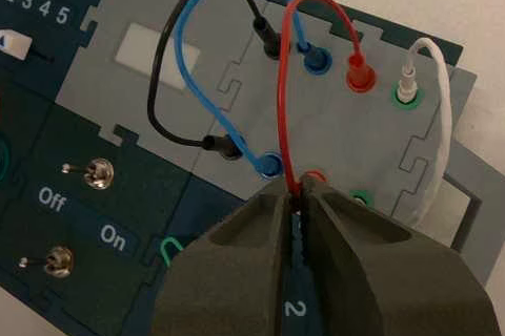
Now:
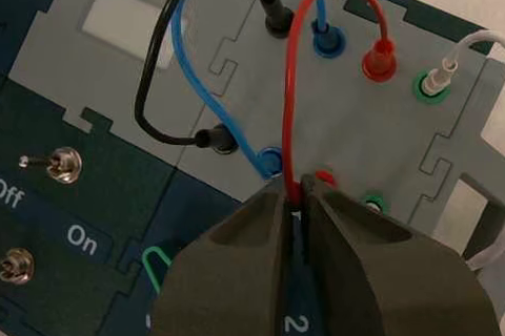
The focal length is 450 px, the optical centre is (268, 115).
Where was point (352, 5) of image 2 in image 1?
[337, 29]
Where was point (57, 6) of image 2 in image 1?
[94, 42]
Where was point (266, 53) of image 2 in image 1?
[265, 72]
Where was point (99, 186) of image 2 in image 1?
[127, 191]
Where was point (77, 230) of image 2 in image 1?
[109, 229]
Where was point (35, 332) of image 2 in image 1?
[73, 319]
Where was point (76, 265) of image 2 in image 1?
[108, 259]
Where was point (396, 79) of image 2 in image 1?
[375, 89]
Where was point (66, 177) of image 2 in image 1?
[100, 184]
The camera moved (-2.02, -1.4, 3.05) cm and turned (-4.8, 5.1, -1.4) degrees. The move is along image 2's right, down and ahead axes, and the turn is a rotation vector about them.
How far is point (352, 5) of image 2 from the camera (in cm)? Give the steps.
In image 1: (337, 29)
Lens distortion: small
Without the rotation = (337, 29) rotated by (4.8, -5.1, 1.4) degrees = (300, -9)
Parallax in x = 300 − 352 = -52 px
Pixels from centre = 300 − 268 = 32 px
Depth = (focal length × move right − pixels from centre × move ahead) ÷ parallax = (450 × (-2.02) − 32 × 3.05) ÷ (-52) = (-909 − 97.6) ÷ (-52) = -1006.6 ÷ (-52) = 19.4 cm
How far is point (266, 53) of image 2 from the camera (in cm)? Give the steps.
In image 1: (265, 72)
Lens distortion: small
Without the rotation = (265, 72) rotated by (4.8, -5.1, 1.4) degrees = (226, 33)
Parallax in x = 226 − 266 = -40 px
Pixels from centre = 226 − 268 = -42 px
Depth = (focal length × move right − pixels from centre × move ahead) ÷ parallax = (450 × (-2.02) − (-42) × 3.05) ÷ (-40) = (-909 − (-128.1)) ÷ (-40) = -780.9 ÷ (-40) = 19.5 cm
